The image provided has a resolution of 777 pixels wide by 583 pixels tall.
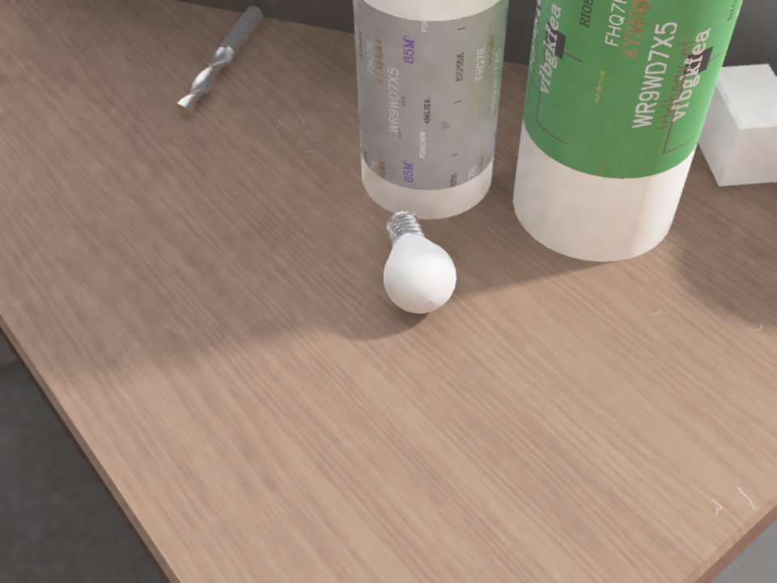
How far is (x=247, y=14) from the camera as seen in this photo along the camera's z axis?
1.369ft

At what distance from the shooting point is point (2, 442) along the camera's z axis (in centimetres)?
131.3

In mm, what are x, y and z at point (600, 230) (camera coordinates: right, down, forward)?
(73, -21, 313)

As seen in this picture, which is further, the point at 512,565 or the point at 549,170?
the point at 549,170

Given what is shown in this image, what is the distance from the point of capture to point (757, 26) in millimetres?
355

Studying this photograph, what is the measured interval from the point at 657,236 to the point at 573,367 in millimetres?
65

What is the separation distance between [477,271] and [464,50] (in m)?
0.08

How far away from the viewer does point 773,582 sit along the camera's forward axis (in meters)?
1.16

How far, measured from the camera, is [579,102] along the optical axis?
0.914ft

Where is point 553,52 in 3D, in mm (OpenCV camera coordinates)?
(50, -73, 276)

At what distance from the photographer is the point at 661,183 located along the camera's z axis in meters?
0.30

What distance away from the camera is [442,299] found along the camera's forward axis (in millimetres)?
299

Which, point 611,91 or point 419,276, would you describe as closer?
point 611,91

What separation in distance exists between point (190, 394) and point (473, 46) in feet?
0.47

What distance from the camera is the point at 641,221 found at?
1.023 feet

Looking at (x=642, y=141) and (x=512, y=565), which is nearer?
(x=512, y=565)

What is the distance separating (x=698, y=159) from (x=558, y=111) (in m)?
0.10
